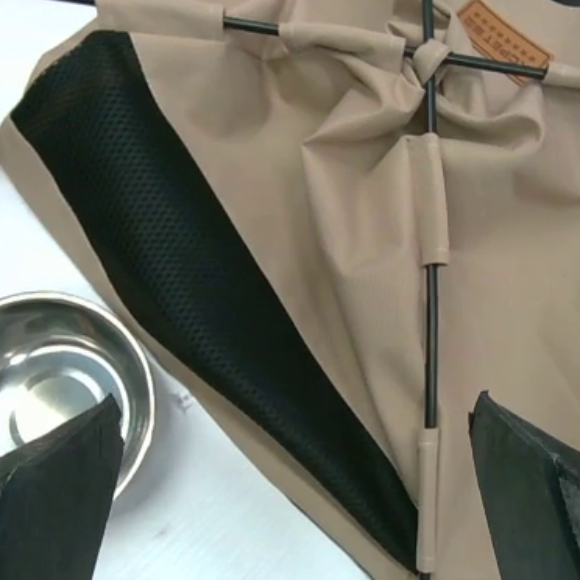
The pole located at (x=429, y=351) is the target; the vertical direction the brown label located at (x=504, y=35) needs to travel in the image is down.
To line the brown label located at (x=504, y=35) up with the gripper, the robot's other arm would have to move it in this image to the left.
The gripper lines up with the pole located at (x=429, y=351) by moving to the right.
